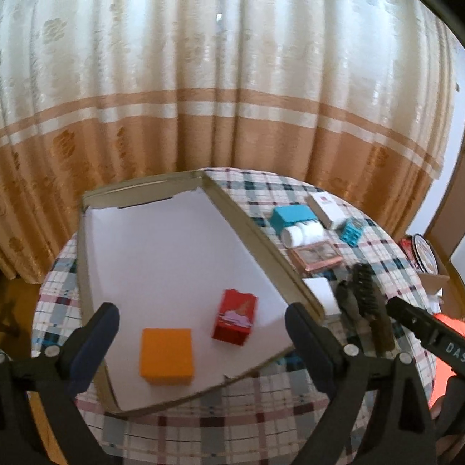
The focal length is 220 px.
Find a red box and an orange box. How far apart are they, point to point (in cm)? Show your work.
Red box: pixel (235, 317), depth ≈ 17.5 cm
Orange box: pixel (166, 356), depth ≈ 14.1 cm
Offset in the image plane ≈ 5.7 cm
Depth offset = 17.5 - 14.1 = 3.4 cm
Straight-line distance = √(offset in the image plane² + depth offset²) = √(5.7² + 3.4²) = 6.6 cm
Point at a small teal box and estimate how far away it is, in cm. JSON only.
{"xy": [352, 232], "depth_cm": 29.2}
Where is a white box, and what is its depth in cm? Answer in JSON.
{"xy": [327, 211], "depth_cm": 32.7}
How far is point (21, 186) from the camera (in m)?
0.506
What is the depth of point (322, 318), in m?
0.167
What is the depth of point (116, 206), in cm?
32.3
